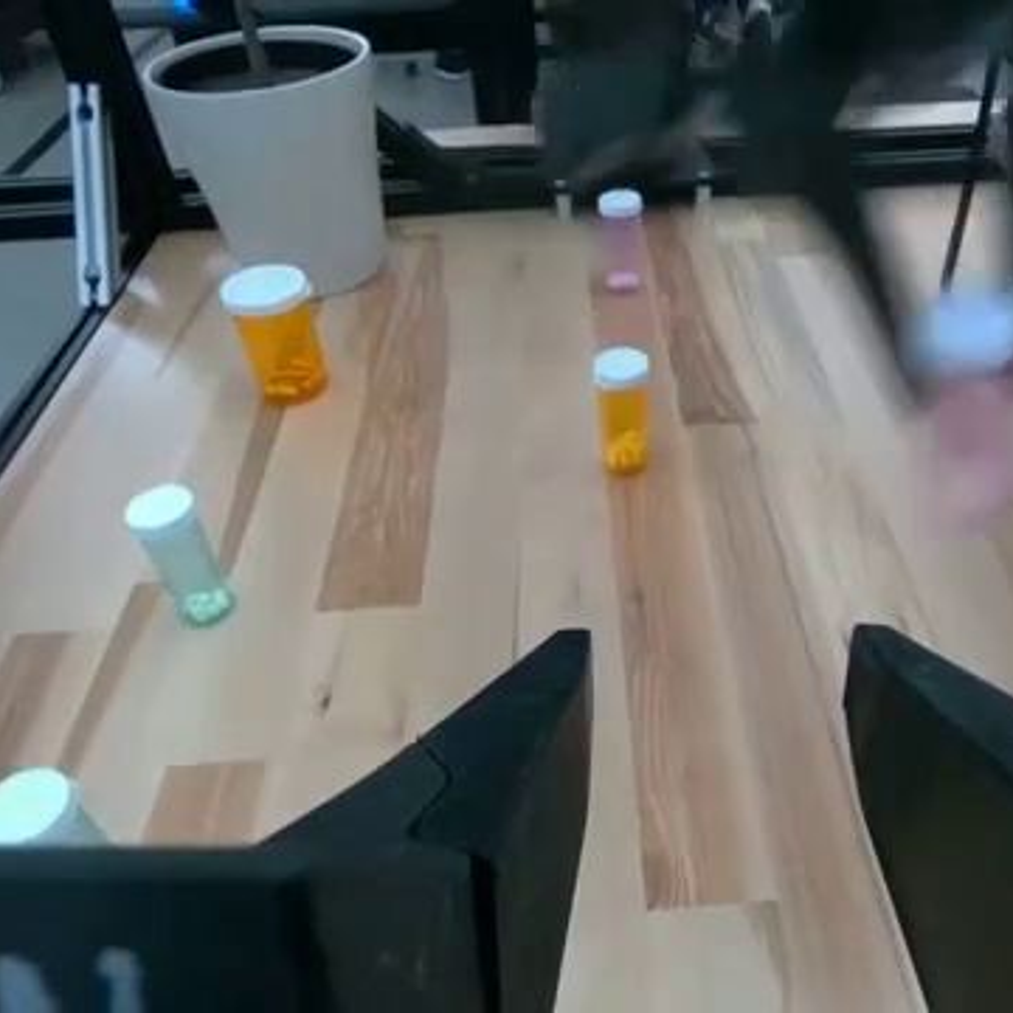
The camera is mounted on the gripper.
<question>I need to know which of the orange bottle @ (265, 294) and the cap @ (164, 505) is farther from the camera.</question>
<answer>orange bottle</answer>
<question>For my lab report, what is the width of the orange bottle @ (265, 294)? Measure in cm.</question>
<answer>3.9</answer>
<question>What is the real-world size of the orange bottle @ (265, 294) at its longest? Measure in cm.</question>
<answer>7.5</answer>
